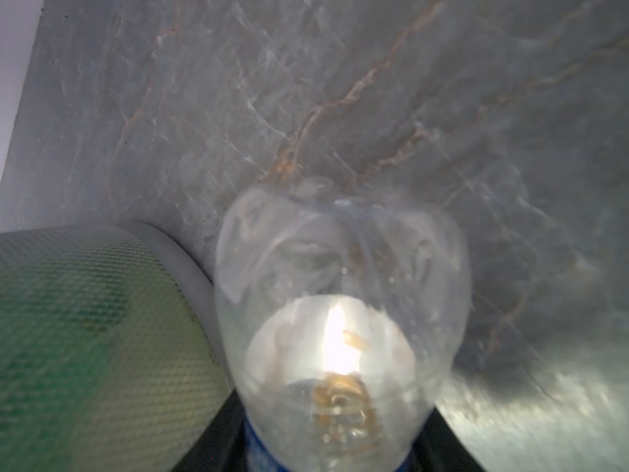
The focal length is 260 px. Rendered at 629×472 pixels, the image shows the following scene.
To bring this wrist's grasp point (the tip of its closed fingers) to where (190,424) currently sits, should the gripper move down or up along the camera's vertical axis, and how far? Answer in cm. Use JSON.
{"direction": "down", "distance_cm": 2.5}

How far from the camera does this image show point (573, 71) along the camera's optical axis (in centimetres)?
6.4

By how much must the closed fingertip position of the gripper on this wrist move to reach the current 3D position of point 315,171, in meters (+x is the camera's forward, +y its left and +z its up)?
(0.013, 0.003, 0.073)

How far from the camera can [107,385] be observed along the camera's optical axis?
101mm

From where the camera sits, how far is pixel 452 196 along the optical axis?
84 millimetres

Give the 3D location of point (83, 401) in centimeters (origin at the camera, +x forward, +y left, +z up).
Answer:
(9.5, 7.7, -5.2)

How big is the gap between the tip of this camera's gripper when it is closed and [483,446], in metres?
0.063

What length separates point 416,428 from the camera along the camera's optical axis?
0.067 metres

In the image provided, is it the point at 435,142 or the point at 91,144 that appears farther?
the point at 91,144

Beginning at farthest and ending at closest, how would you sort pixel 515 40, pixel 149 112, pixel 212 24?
pixel 149 112, pixel 212 24, pixel 515 40

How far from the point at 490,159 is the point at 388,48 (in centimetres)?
4.7

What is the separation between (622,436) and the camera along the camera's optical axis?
2.91 inches

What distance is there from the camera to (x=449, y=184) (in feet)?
0.276

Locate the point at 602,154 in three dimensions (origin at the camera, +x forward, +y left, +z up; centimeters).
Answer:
(6.4, -7.5, 2.0)

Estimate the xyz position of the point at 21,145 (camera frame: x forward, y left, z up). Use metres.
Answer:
(0.286, 0.302, 0.088)

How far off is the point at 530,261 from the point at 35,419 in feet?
0.515

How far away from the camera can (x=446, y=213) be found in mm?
86

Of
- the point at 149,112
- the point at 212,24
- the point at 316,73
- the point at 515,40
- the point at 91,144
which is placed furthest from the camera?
the point at 91,144

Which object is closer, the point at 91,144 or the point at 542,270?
the point at 542,270

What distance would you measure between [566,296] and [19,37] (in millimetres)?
401

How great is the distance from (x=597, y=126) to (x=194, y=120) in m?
0.160

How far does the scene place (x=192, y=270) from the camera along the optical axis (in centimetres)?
15.6

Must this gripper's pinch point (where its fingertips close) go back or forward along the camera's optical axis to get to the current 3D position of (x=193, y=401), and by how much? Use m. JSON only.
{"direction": "forward", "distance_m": 0.021}

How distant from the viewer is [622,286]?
0.067 meters

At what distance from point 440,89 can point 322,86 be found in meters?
0.043

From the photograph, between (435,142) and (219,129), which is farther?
(219,129)

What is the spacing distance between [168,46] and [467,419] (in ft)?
0.694
